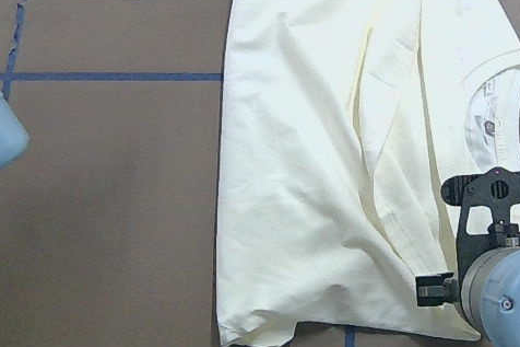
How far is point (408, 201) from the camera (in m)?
0.824
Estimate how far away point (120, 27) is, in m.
0.925
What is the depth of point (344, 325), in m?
0.793
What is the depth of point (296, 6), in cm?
89.5
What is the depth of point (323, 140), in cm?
85.3
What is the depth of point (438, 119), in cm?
86.3
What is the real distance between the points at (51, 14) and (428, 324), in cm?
58.2
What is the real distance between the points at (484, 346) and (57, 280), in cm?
45.5
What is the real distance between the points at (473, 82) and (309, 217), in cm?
25.1
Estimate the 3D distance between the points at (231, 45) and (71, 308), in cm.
34.0
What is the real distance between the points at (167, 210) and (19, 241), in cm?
16.0
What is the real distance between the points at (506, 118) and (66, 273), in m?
0.514
